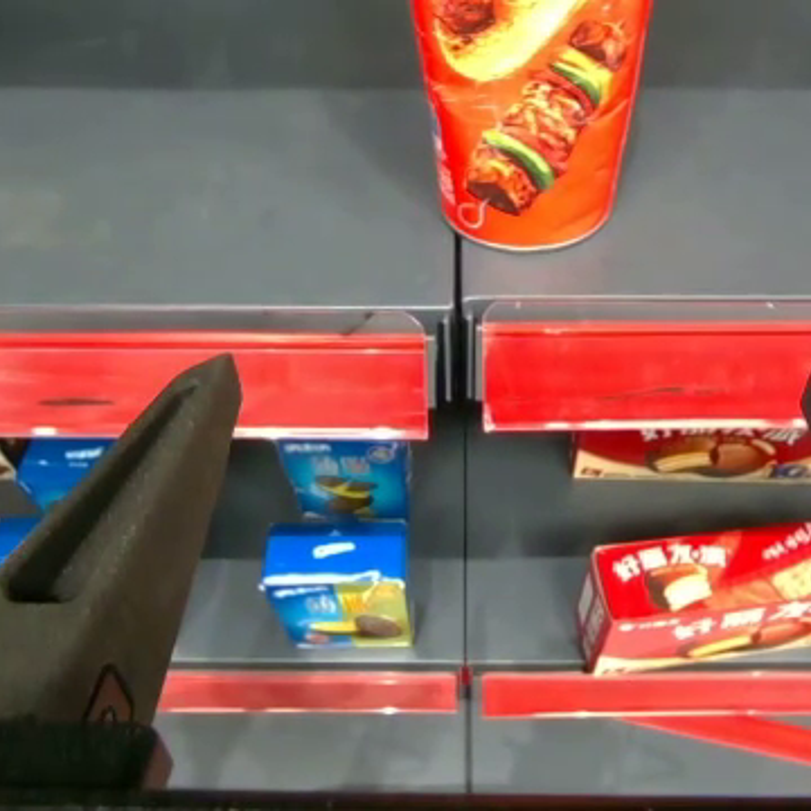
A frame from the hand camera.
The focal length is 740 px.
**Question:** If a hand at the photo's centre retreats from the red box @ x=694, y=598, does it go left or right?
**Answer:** Left.

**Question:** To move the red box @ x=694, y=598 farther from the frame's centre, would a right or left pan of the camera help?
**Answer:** Left.

